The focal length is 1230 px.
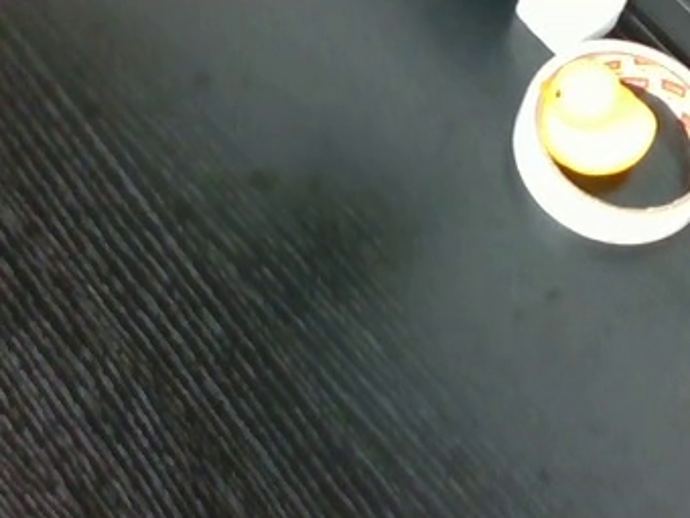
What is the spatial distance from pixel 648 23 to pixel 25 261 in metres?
0.29

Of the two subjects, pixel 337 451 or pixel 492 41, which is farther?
pixel 492 41

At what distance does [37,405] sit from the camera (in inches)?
18.32

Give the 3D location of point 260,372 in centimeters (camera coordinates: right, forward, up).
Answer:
(-3.2, 48.0, -4.4)

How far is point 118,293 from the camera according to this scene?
0.49 m

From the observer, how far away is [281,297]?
49.5 cm

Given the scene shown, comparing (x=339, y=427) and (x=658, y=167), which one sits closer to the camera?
(x=339, y=427)

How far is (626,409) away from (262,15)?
234mm

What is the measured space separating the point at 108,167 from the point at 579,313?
0.20 m

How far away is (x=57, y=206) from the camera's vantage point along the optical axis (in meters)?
0.50

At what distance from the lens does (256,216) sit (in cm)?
50.9

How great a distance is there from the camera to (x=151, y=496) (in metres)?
0.46

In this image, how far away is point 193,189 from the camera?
510mm

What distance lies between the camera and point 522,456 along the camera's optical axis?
47.9 cm

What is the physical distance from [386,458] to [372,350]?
0.145ft

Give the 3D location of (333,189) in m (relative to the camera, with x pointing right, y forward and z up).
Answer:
(-0.005, 0.518, 0.029)

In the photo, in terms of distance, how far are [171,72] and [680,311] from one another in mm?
240

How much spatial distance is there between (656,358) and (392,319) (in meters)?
0.11

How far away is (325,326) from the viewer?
0.49m

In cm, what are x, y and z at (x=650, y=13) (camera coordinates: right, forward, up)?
(14.0, 55.9, 11.3)
